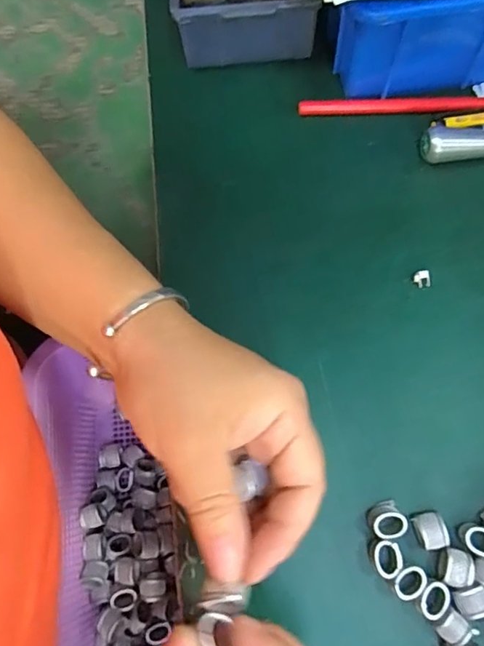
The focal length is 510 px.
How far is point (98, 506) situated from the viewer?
1.185ft

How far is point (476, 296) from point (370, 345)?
71mm

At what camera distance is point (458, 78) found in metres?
0.33

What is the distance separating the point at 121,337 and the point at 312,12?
9.31 inches

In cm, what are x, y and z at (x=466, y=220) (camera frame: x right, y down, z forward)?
(13.9, -6.4, 31.2)

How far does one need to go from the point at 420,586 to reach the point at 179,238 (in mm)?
228

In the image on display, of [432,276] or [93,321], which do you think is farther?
[432,276]

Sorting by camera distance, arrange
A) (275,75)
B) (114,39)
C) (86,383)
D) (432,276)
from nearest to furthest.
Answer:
(432,276) < (275,75) < (86,383) < (114,39)

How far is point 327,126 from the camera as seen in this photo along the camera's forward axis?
33.6 cm

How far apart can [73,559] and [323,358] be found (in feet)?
0.71

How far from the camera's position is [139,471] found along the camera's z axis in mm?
376

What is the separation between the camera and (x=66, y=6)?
4.553 feet

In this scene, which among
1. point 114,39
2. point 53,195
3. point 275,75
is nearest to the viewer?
point 53,195

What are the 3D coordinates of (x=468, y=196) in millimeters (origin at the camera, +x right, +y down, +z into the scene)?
(143, -81, 316)

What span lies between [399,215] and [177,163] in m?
0.15

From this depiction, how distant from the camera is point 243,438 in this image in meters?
0.21

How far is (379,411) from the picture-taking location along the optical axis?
28.6 centimetres

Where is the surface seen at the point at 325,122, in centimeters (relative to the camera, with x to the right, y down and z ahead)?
(5.7, -13.6, 33.7)

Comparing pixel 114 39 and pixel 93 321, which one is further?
pixel 114 39

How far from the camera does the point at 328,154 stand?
0.33m

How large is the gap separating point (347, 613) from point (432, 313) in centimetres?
16.4

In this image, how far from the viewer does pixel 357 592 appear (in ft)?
0.87
